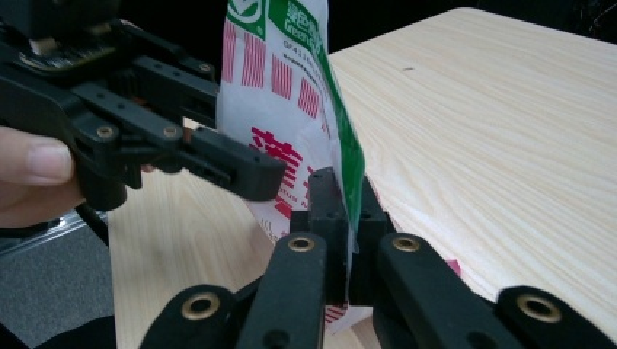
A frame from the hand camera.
[request] Need depth of pixel [303, 243] from the camera. Answer in mm. Tell me briefly.
[reply] By my estimate, pixel [303, 243] is 73 millimetres from the camera.
[request] Is pixel [536, 265] more remote from the camera than pixel [422, 178]? True or false?
[reply] False.
[request] Which one is deeper in the image, pixel [402, 90] or pixel [569, 215]? Use a full sentence.
[reply] Of pixel [569, 215] and pixel [402, 90], the camera is farther from pixel [402, 90].
[request] Which of pixel [19, 245] and pixel [351, 330] is at the front, depth-wise? Use a full sentence.
[reply] Between pixel [19, 245] and pixel [351, 330], the one more in the foreground is pixel [351, 330].
[request] If you measured straight from pixel [569, 215] to pixel [303, 243] with a ruler, what would you get? Answer in mm. Tell me briefly.
[reply] Pixel [569, 215] and pixel [303, 243] are 248 millimetres apart.
[request] So how far is pixel [19, 245] from pixel [402, 90]? Answer in mm. Use a full sentence.
[reply] Measured in 3D, the distance from pixel [19, 245] to pixel [402, 90] is 1355 millimetres.
